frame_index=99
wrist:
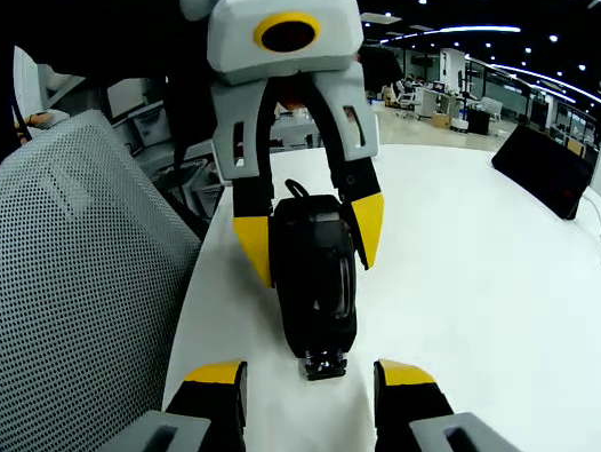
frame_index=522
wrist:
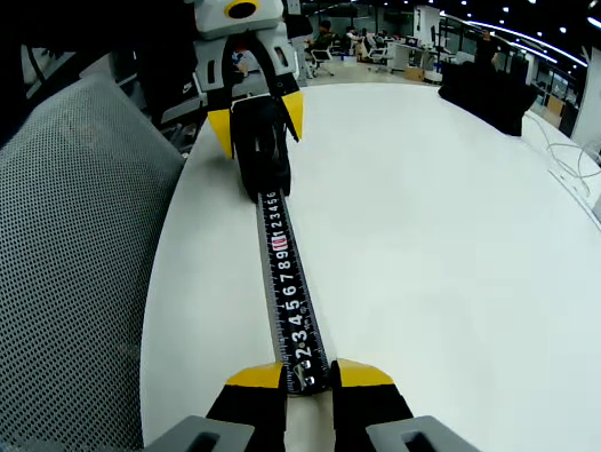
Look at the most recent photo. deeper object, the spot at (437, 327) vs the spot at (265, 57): The spot at (265, 57)
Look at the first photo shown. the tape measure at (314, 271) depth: 11 centimeters
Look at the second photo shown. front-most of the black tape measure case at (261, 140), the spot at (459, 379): The spot at (459, 379)
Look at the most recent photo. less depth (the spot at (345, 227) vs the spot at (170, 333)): The spot at (170, 333)
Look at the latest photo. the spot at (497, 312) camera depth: 12 centimeters
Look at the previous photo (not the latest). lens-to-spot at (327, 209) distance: 13 centimeters
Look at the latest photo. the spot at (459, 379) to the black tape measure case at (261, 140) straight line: 22 centimeters
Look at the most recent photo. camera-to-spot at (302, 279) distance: 15 centimeters
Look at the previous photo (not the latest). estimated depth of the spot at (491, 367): 11 centimeters
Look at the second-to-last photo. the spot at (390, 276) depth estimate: 19 centimeters
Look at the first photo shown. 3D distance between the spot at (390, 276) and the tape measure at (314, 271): 11 centimeters
